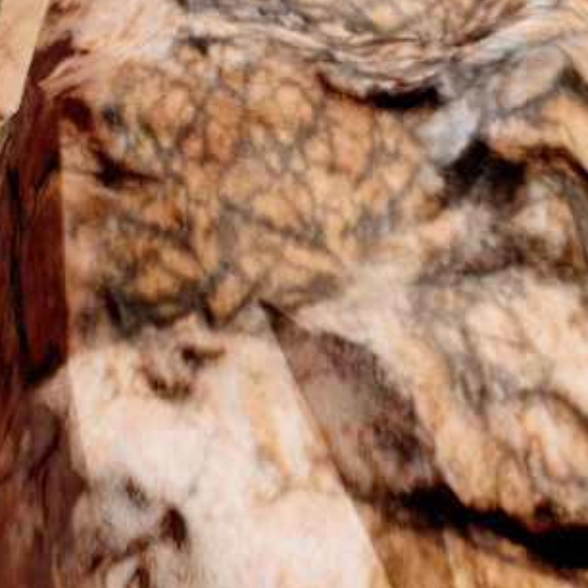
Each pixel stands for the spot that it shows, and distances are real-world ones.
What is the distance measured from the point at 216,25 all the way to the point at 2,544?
13.5ft

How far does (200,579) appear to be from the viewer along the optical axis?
316 cm

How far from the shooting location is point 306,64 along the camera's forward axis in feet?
13.1

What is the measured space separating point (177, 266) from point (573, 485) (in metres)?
2.54

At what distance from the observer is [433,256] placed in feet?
12.2

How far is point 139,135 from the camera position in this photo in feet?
13.7

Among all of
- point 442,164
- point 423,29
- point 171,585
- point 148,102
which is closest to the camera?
point 171,585

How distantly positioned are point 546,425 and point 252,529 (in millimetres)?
1571

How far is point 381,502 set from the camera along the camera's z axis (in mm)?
3344

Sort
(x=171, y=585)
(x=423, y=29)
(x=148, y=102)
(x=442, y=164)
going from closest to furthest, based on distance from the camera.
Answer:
(x=171, y=585), (x=442, y=164), (x=148, y=102), (x=423, y=29)

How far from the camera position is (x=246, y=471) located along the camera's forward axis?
10.9ft

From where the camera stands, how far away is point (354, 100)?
3.91 meters

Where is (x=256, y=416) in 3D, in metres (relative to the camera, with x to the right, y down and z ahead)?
(-0.20, 0.62, 3.49)

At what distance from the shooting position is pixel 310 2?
191 inches

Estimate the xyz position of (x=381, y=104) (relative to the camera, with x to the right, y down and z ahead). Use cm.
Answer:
(58, -125, 389)

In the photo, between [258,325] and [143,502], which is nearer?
[143,502]

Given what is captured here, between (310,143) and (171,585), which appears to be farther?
(310,143)

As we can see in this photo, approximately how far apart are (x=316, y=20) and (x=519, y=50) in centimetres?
170

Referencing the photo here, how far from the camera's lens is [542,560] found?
10.9ft

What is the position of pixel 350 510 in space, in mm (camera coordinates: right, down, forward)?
(283, 1058, 3430)

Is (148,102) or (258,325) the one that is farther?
(148,102)

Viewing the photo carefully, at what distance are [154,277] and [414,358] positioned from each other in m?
1.79

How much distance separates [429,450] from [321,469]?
612 mm
